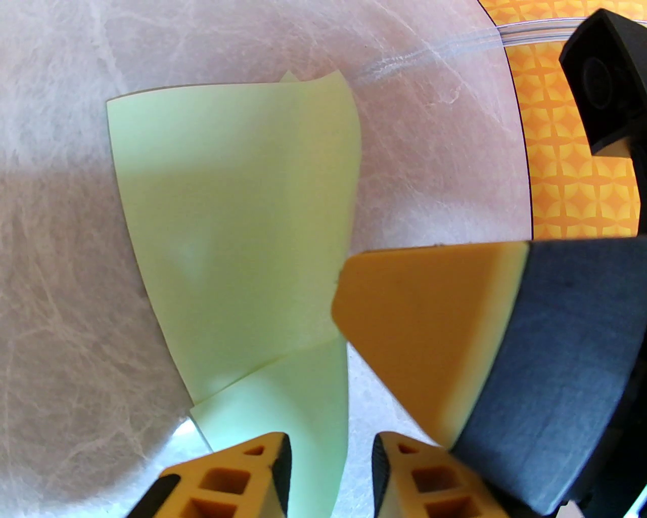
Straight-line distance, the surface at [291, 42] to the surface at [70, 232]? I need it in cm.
Around 11.4 cm

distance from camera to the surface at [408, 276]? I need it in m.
Around 0.070 m

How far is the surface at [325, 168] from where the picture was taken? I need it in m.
Around 0.137 m

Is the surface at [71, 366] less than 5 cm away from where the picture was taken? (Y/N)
N

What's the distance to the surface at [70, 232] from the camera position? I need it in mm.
Around 71 mm

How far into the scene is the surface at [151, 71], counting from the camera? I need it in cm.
Around 8.1 cm

